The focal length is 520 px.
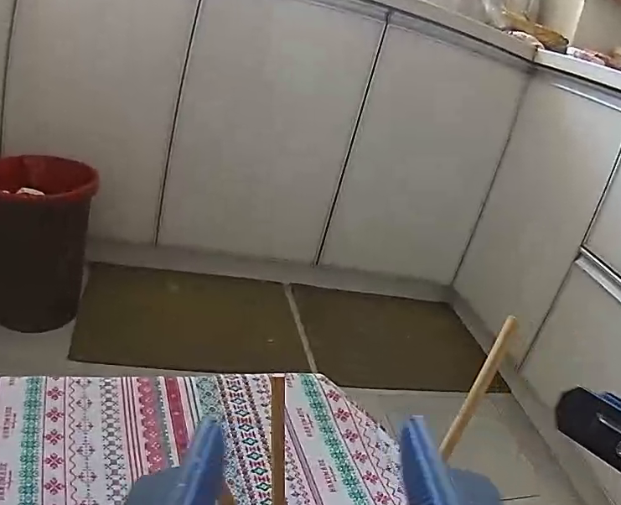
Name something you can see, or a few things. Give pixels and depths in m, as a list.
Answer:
- red bin (36, 240): 0.841 m
- patterned tablecloth (23, 471): 0.381 m

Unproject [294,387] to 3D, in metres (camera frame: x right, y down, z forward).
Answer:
(-0.018, 0.154, 0.579)

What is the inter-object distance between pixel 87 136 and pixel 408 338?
0.895 meters

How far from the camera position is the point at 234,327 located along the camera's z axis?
112.7 cm

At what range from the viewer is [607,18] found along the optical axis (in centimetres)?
133.9

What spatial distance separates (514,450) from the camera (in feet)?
3.183

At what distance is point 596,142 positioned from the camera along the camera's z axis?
944mm

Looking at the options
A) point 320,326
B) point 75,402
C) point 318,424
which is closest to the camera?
point 75,402

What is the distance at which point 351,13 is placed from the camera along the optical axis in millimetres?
1035

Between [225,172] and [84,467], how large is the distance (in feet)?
2.734

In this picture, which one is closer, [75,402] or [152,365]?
[75,402]

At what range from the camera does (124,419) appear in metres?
0.470

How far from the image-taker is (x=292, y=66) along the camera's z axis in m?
1.069

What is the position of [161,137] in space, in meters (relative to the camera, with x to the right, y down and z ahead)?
(-0.324, -0.256, 1.082)

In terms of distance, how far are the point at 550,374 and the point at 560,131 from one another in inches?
21.29

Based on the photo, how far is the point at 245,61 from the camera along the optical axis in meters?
1.043

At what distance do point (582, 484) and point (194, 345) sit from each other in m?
0.851

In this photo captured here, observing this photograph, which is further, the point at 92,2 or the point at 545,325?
the point at 545,325
